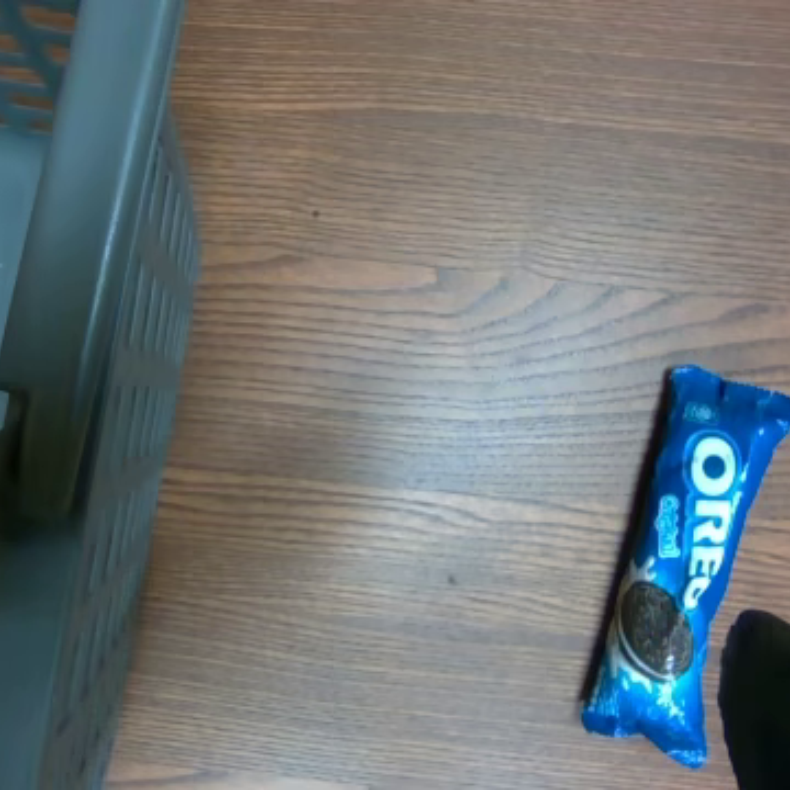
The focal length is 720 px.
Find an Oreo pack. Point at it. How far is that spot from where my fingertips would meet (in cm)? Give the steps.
Where the fingertips would meet: at (330, 649), depth ~ 9.5 cm
Oreo pack: at (731, 418), depth ~ 36.2 cm
Ahead = object depth - fingertip depth = 36.2 - 9.5 = 26.7 cm
Right of the fingertips ~ 20.2 cm
Down from the fingertips ~ -2.3 cm
Total distance = sqrt(ahead**2 + right**2 + down**2) = sqrt(26.7**2 + 20.2**2 + (-2.3)**2) = 33.6 cm
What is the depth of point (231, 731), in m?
0.383
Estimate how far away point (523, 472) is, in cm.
39.2
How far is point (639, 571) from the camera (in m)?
0.370
